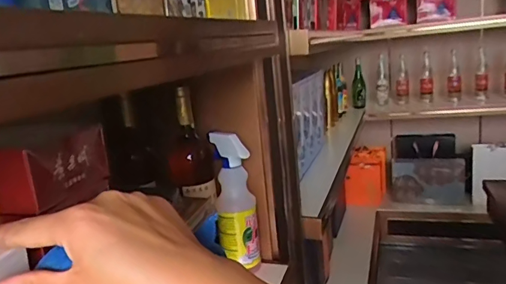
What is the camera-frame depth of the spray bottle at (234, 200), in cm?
71.8
